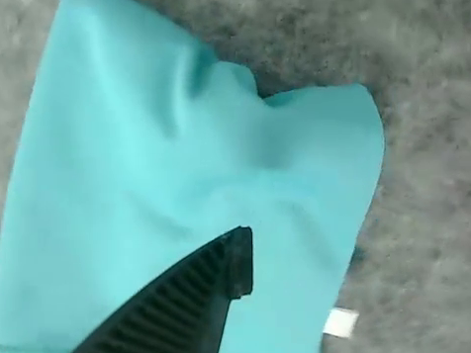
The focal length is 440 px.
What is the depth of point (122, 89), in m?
0.166
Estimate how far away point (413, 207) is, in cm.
19.0
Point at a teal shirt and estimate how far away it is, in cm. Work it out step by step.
Location: (176, 179)
Edge pixels: (11, 176), (349, 266)
Span in pixels = √((349 - 11)² + (266 - 176)²) = 350 px
True span ≈ 14.2 cm
Depth = focal length · true span / span in pixels = 440 · 14.2 / 350 = 17.9 cm
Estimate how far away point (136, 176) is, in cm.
18.0
